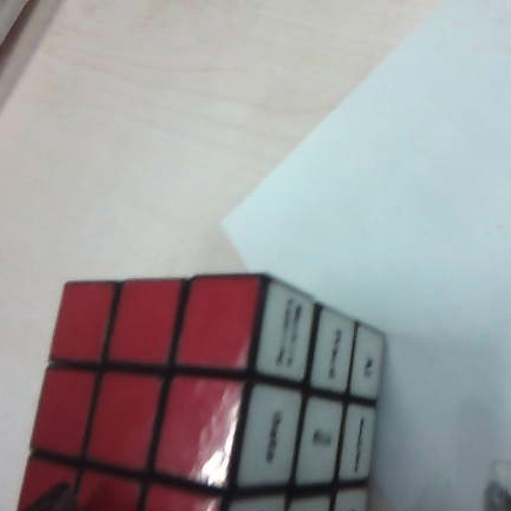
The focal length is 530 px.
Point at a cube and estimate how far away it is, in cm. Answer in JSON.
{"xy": [205, 418], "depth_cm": 9.5}
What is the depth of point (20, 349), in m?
0.226
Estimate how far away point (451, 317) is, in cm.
14.0
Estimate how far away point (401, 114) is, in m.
0.161
